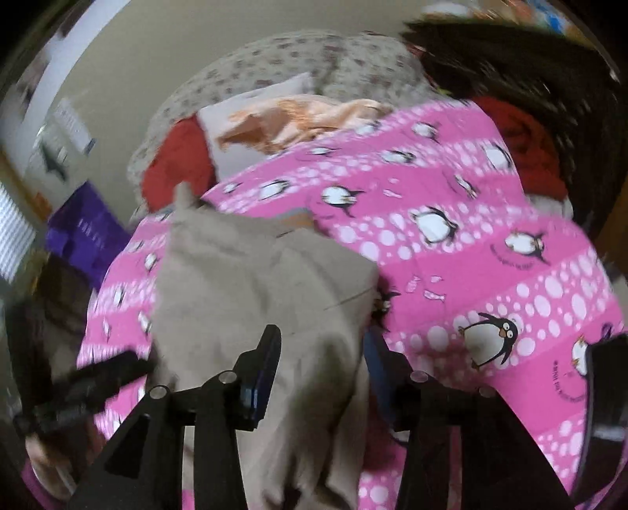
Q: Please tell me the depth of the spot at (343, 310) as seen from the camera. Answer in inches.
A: About 7.0in.
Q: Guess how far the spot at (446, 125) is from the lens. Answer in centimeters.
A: About 30.3cm.
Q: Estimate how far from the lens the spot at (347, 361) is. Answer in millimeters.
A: About 160mm.
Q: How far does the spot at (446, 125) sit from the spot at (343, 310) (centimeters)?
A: About 35.1cm.
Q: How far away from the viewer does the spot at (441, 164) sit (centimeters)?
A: About 28.2cm.
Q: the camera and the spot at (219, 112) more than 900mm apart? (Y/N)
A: N.
